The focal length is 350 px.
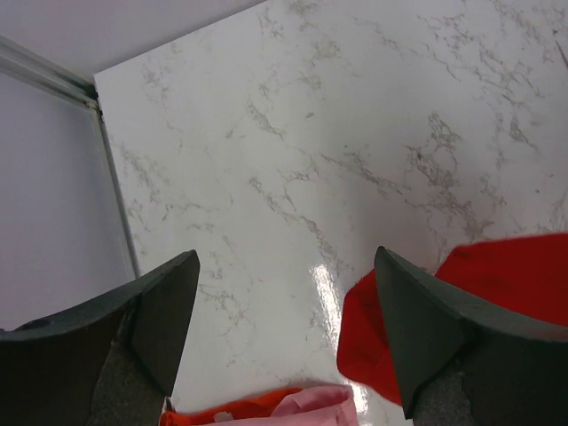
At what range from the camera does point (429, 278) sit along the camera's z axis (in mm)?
110

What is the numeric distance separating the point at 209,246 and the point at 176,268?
1.170 ft

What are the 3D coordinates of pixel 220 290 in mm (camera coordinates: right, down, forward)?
(-91, 102, 464)

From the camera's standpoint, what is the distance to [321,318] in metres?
0.44

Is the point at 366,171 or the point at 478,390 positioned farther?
the point at 366,171

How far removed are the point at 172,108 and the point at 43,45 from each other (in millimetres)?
171

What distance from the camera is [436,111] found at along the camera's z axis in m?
0.42

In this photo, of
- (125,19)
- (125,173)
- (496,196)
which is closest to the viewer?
(496,196)

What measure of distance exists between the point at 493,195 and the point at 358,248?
167 millimetres

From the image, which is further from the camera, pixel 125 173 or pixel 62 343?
pixel 125 173

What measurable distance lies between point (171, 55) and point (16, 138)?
224 mm

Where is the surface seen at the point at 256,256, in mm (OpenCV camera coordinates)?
(-42, 56, 456)

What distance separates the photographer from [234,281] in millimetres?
460

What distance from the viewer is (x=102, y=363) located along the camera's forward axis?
0.07m

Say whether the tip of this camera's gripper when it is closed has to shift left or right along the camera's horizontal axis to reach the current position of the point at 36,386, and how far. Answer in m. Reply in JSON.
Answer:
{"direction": "left", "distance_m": 0.040}

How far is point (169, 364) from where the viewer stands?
0.373 ft

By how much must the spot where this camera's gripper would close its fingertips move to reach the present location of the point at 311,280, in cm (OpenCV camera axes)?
(3.1, 6.6, 29.1)

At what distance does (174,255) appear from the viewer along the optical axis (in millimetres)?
479

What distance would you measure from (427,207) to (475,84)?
157 mm

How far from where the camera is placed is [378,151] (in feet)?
1.41

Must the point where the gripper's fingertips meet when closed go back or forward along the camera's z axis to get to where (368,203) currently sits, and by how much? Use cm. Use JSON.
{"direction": "forward", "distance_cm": 28.1}

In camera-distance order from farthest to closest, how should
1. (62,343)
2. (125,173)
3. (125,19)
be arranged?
(125,173) > (125,19) > (62,343)

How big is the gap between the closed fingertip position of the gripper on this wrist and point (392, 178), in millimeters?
311

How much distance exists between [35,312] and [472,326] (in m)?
0.45

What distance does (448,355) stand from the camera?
81mm

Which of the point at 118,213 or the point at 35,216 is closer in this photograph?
the point at 35,216

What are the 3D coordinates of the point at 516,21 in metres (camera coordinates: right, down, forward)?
(0.267, -0.227, 0.405)
